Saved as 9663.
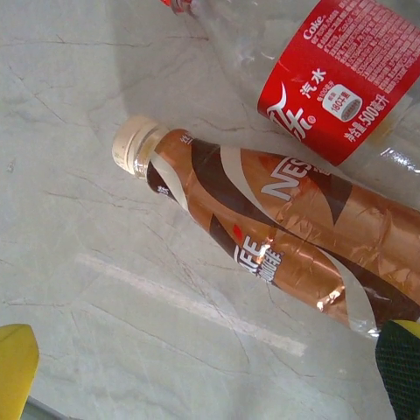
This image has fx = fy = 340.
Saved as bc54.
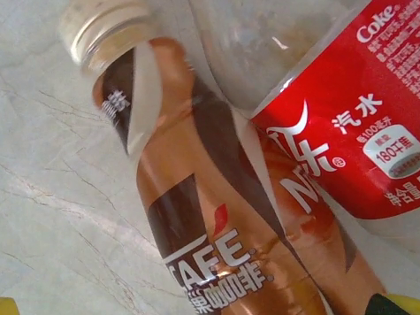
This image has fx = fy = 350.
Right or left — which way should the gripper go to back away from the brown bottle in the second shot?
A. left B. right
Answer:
A
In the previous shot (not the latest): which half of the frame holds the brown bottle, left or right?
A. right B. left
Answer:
A
